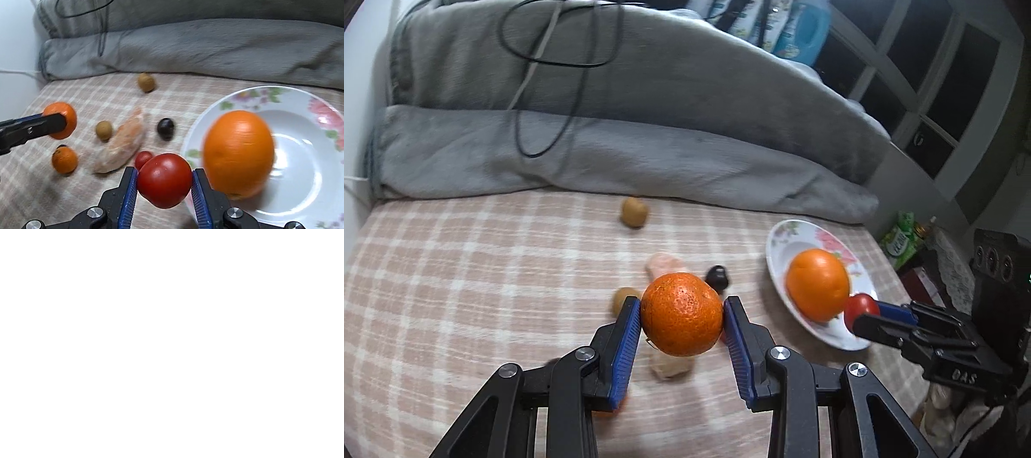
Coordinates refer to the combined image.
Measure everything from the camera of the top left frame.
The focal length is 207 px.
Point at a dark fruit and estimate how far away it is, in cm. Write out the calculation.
Pixel: (165, 128)
Endpoints: (163, 140), (167, 117)
Span in the image = sqrt((167 - 163)^2 + (140 - 117)^2) = 23 px
Physical span: about 2.8 cm
Depth = focal length * physical span / span in the image = 207 * 2.8 / 23 = 25.2 cm
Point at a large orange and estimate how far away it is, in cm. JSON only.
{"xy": [238, 153], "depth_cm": 13.6}
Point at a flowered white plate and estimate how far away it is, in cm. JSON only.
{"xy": [325, 174], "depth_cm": 14.3}
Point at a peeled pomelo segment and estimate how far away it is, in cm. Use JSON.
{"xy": [123, 144], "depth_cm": 23.0}
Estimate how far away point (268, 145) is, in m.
0.137
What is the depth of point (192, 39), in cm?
28.8
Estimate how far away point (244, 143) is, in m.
0.138
